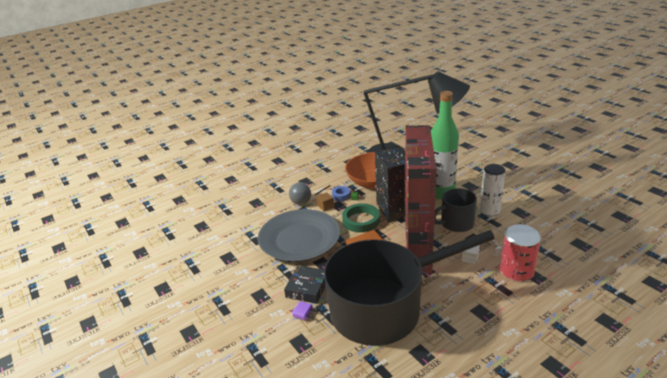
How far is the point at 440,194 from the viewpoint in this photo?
1.431 meters

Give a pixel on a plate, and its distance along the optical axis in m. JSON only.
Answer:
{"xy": [298, 234], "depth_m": 1.346}

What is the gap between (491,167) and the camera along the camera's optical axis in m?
1.310

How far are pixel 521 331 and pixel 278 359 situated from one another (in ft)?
1.609

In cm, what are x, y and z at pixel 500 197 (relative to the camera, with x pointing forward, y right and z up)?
(132.7, 43.0, -2.2)

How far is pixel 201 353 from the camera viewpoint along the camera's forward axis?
41.18 inches

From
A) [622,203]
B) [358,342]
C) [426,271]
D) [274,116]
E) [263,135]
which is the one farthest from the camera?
[274,116]

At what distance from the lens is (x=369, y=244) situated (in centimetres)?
113.6

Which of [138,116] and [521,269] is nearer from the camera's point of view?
[521,269]

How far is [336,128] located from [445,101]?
620mm

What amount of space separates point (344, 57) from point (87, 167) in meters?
1.309

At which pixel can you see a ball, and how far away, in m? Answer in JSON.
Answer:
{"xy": [299, 194], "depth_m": 1.426}

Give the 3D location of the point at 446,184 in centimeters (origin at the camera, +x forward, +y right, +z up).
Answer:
(141.3, 31.2, 1.2)

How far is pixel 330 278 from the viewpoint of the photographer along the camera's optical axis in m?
1.106

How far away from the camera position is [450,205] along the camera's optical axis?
1.281m

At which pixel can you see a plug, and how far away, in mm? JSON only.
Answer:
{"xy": [303, 310], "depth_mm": 1101}

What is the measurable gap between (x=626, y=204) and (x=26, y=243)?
5.349 ft

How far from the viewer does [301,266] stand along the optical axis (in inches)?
47.39

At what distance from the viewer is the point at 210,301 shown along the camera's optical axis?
1169 millimetres

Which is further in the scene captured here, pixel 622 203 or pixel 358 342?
pixel 622 203
